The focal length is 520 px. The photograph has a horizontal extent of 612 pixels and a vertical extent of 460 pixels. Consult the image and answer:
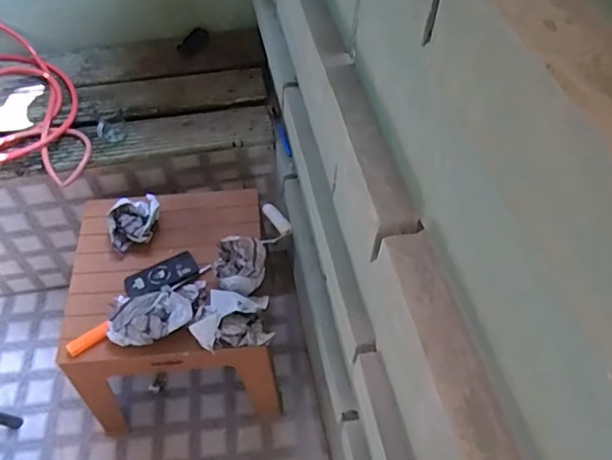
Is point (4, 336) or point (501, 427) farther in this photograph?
point (4, 336)

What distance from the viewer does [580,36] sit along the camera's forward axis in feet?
0.816

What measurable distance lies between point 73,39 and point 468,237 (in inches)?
57.54

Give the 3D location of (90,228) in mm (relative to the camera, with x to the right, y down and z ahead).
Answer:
(-552, -4, 1335)

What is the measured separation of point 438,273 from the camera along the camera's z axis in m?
0.501

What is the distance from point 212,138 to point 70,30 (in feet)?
1.758

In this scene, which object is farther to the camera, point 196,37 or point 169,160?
point 196,37

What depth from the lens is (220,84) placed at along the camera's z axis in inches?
60.14

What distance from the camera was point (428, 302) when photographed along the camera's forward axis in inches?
19.03

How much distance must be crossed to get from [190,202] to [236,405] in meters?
0.617

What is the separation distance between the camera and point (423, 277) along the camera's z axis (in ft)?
1.632

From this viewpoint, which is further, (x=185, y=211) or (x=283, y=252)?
(x=283, y=252)

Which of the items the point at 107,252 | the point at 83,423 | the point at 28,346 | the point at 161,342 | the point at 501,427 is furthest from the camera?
the point at 28,346

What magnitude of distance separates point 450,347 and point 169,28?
55.67 inches

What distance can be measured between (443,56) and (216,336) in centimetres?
86.7

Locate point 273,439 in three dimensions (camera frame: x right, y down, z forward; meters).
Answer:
(-0.092, 0.598, 1.493)

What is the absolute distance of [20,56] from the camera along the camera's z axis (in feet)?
4.905

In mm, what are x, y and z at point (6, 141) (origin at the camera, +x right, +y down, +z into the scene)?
(-783, -232, 1364)

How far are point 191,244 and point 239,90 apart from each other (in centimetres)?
51.1

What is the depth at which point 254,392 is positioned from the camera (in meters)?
1.337

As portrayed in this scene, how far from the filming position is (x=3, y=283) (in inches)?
66.81

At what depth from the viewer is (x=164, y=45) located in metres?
1.572

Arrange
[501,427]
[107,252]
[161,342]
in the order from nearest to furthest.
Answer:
[501,427]
[161,342]
[107,252]
